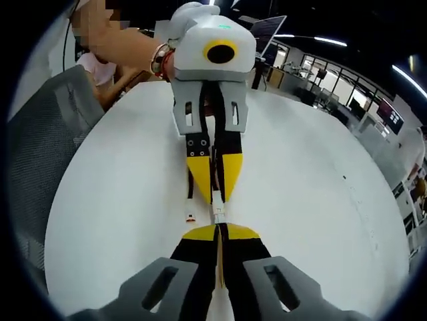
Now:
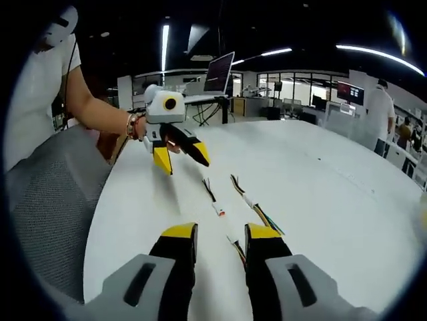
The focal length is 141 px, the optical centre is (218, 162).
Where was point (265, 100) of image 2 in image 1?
[304, 82]
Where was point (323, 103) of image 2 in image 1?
[360, 112]
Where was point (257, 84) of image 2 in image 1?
[301, 64]
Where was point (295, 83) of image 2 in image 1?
[339, 78]
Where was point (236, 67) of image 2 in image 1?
[284, 40]
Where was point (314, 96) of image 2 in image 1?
[353, 100]
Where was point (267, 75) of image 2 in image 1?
[314, 59]
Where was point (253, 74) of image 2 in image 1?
[300, 53]
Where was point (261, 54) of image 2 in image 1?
[314, 37]
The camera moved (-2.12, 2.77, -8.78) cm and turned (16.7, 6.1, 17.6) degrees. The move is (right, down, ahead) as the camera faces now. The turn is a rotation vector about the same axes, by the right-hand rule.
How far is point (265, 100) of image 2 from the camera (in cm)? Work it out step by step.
In image 1: (304, 82)
Lens distortion: too large to triangulate
Depth ~ 459.5 cm
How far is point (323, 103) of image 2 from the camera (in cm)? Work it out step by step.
In image 1: (360, 112)
Lens distortion: too large to triangulate
Depth ~ 343.1 cm
